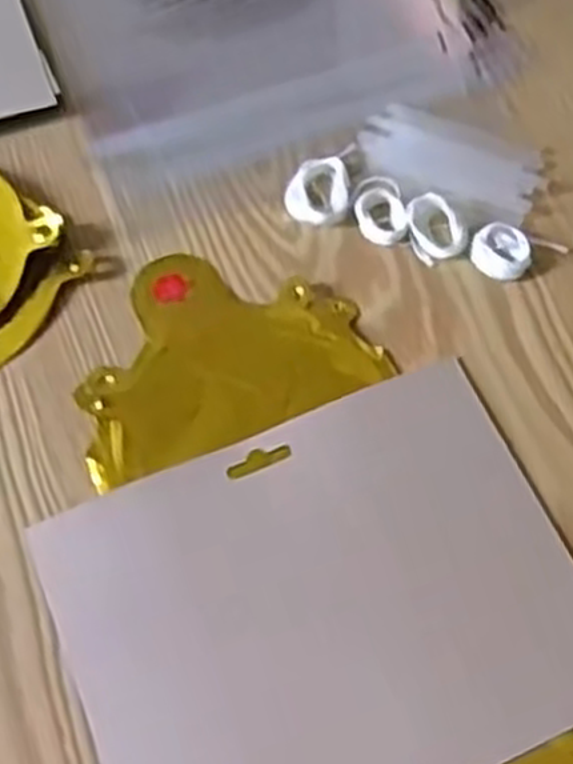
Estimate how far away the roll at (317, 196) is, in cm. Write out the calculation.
Edges: (317, 158), (317, 227)
Real size ≈ 3.2 cm
Apparent size = 227 - 158 = 69 px
Focal length ≈ 970 px
Distance from the camera = focal length · real size / apparent size = 970 · 3.2 / 69 = 45.0 cm
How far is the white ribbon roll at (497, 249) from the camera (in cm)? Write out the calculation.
Edges: (468, 252), (533, 252)
Real size ≈ 3.0 cm
Apparent size = 533 - 468 = 65 px
Distance from the camera = focal length · real size / apparent size = 970 · 3.0 / 65 = 44.8 cm
